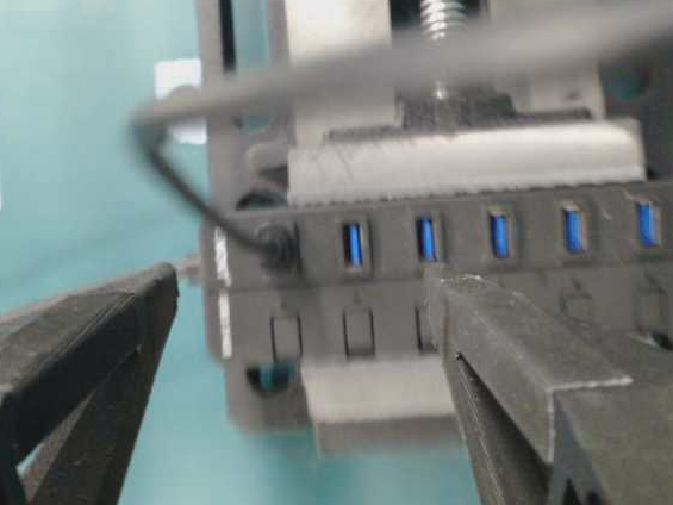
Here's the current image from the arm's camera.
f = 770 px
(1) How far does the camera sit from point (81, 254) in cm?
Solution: roughly 28.1 cm
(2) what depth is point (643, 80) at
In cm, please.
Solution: roughly 27.6 cm
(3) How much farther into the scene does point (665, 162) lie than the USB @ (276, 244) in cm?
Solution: roughly 5.4 cm
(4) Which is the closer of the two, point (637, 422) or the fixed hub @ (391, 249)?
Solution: point (637, 422)
